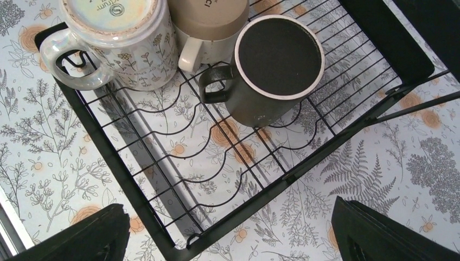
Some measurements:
Needed: the hand-frame displacement taking the fingertips to the dish rack at 377,62.
[A] left: 22.4 cm / up: 1.5 cm / forward: 31.5 cm
[B] right: 22.4 cm / up: 1.5 cm / forward: 31.5 cm
-> B
Lateral offset, tool tip to the mug at 272,74?
[A] right: 3.0 cm
[B] left: 3.0 cm
-> A
fingertips to the mug at 272,74, forward component along the approach axis only?
[A] 3.4 cm
[B] 13.2 cm
[C] 6.7 cm
[D] 25.8 cm
-> B
